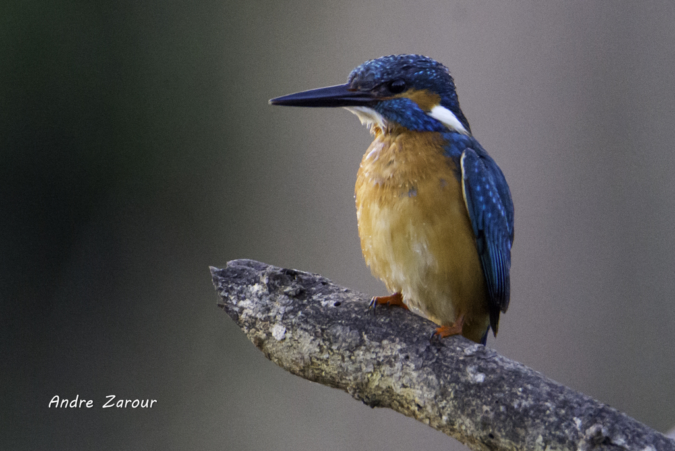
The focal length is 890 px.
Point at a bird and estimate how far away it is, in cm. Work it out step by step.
Position in the image: (425, 195)
Opposite edges: (376, 59), (480, 343)
Size in pixels = sqrt((480 - 376)^2 + (343 - 59)^2) = 302 px
Real size: about 11.3 cm
Distance from the camera = focal length * real size / size in pixels = 890 * 11.3 / 302 = 33.3 cm
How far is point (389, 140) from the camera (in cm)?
34.1
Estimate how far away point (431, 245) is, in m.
0.325
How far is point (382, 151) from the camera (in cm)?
34.0
